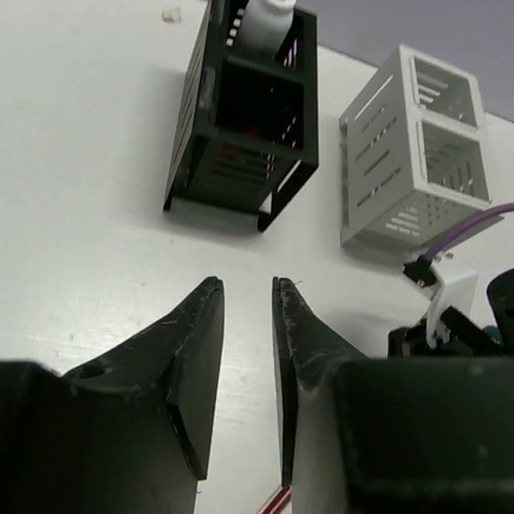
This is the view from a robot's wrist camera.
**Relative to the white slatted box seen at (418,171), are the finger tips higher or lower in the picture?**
lower

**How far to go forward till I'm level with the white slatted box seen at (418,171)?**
0.232 metres

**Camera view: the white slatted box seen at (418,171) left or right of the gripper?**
right

